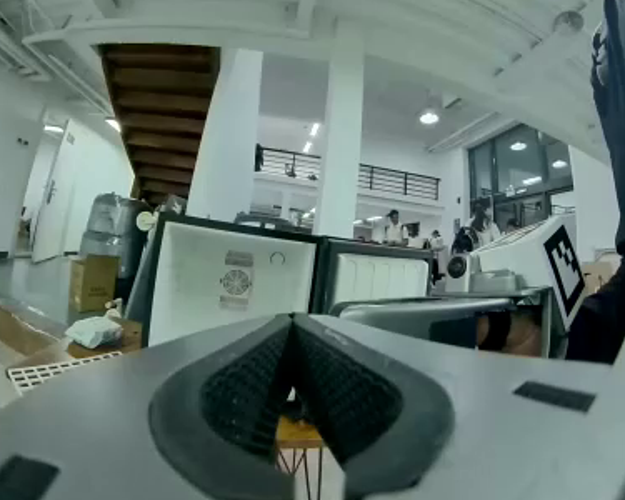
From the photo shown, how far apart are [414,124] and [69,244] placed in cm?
801.6

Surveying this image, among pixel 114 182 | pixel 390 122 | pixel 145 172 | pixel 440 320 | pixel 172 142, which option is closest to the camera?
pixel 440 320

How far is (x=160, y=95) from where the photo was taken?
2059mm

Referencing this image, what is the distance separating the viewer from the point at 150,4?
1187 millimetres

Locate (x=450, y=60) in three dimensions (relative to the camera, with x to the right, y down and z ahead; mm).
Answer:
(1275, -1579, 1694)

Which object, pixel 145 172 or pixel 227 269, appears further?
pixel 145 172

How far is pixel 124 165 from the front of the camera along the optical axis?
3970 millimetres

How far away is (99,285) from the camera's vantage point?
177.7 cm

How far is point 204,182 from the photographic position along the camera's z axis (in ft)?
5.196

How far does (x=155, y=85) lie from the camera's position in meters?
1.894

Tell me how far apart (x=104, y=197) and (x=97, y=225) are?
1.005ft

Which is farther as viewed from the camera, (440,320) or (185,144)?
(185,144)

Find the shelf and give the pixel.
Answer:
[57, 370]

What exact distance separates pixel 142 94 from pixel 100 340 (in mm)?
2636

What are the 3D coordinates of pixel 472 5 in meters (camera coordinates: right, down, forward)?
(1.223, -1.642, 1.127)

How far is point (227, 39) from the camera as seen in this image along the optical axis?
4.753ft

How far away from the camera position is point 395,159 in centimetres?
627.0

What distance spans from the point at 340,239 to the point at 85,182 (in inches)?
182.25

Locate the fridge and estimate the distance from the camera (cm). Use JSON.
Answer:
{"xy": [235, 275], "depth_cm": 81.1}
